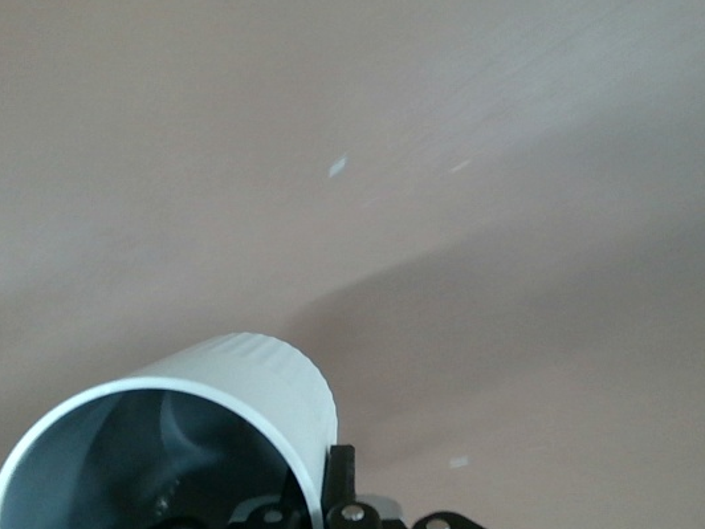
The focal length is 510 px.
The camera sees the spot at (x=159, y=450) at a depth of 20.6 cm.
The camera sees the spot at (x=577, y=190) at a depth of 28.2 cm.
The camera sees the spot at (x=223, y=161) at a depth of 28.2 cm.
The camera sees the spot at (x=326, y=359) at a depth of 29.1 cm.
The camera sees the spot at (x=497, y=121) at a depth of 27.9 cm.
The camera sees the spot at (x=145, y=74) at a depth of 27.9 cm.
